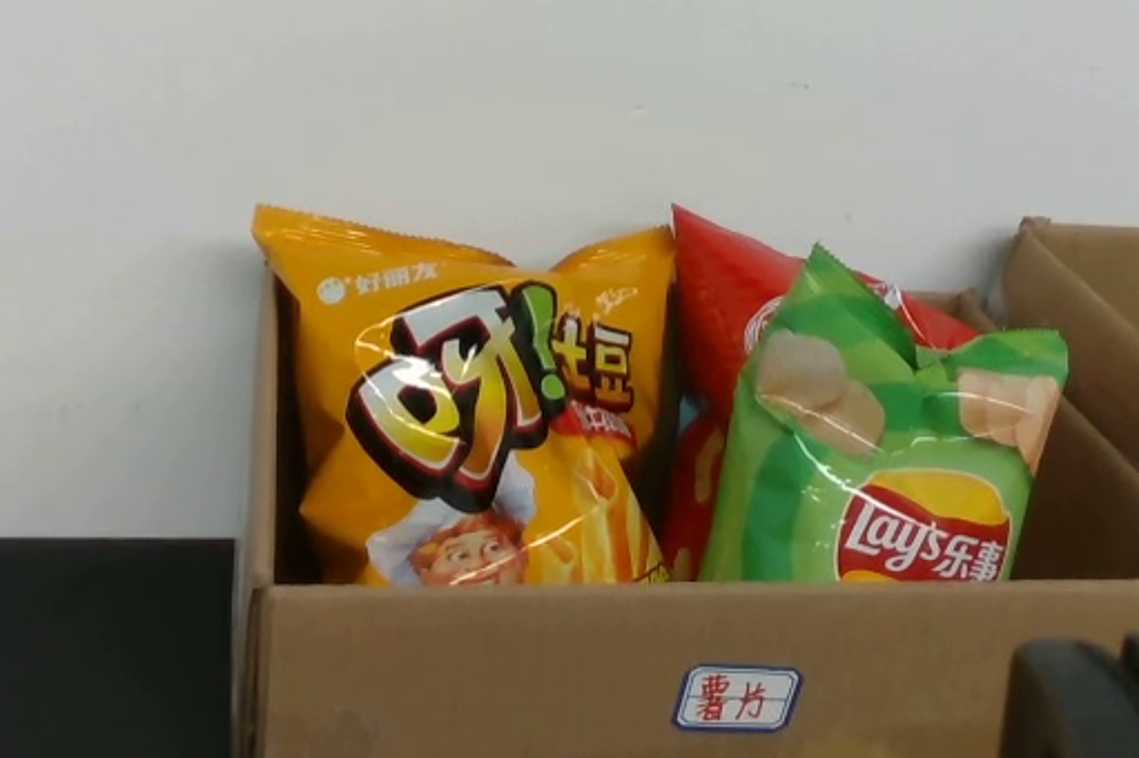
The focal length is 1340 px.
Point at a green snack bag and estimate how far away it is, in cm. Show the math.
Location: (881, 455)
Edges: (733, 406), (1029, 491)
Size in the image = sqrt((1029 - 733)^2 + (491 - 406)^2) = 308 px
Real size: about 11.0 cm
Distance from the camera = focal length * real size / size in the image = 1340 * 11.0 / 308 = 47.9 cm
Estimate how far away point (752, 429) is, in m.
0.473
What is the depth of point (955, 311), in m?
0.619
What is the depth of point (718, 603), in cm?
40.2
